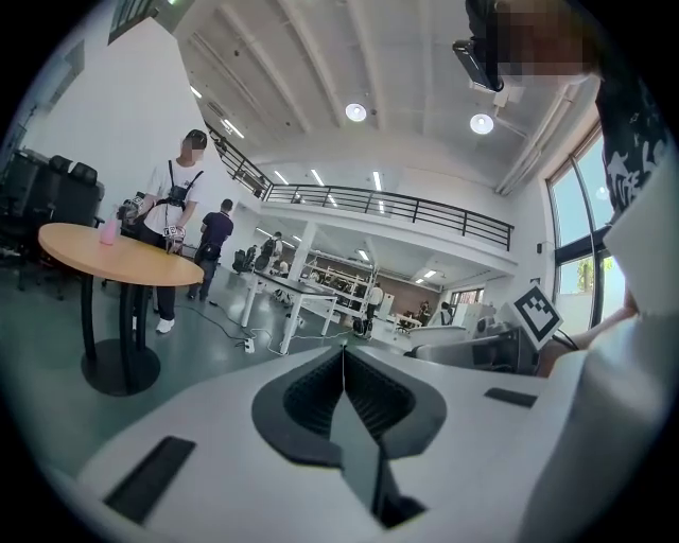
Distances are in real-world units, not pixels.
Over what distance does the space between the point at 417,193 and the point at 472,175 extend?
1.809m

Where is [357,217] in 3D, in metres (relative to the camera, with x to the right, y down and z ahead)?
(0.384, -1.248, 3.607)

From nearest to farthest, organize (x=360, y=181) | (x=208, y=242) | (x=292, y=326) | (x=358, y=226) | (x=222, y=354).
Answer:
1. (x=222, y=354)
2. (x=292, y=326)
3. (x=208, y=242)
4. (x=358, y=226)
5. (x=360, y=181)

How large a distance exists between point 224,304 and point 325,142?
584.1 cm

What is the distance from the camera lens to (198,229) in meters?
2.304

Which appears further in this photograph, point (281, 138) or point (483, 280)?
point (281, 138)

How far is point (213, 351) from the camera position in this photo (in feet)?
3.572

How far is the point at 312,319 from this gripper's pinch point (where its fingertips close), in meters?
3.285

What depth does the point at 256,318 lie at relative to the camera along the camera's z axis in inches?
86.46

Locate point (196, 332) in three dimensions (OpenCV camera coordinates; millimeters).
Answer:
(-1412, 603, 1201)

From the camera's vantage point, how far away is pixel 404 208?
3.670 meters

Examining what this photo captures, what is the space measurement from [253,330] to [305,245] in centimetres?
263.8

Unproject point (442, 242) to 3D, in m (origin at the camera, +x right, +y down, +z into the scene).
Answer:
(2.238, -0.635, 3.122)

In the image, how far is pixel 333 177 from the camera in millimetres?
6248

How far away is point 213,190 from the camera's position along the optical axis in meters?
2.326

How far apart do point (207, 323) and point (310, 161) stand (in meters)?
5.850

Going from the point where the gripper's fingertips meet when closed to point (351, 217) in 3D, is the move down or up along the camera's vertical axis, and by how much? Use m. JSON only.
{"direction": "up", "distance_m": 1.316}

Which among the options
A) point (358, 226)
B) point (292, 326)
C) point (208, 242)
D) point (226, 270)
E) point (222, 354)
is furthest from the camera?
point (226, 270)

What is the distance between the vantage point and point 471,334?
3.053 metres

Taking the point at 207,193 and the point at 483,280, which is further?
the point at 483,280

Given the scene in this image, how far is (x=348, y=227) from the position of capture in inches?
146.64

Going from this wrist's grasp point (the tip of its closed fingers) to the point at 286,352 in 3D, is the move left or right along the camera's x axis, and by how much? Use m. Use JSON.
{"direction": "left", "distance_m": 0.593}

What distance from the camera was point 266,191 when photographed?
5007 millimetres

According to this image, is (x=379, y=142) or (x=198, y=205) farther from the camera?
(x=379, y=142)

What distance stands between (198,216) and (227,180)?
35.67 inches

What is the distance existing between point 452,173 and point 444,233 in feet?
7.038

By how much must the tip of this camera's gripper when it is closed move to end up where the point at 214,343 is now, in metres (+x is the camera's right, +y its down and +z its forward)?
(-1.193, 0.626, 1.096)
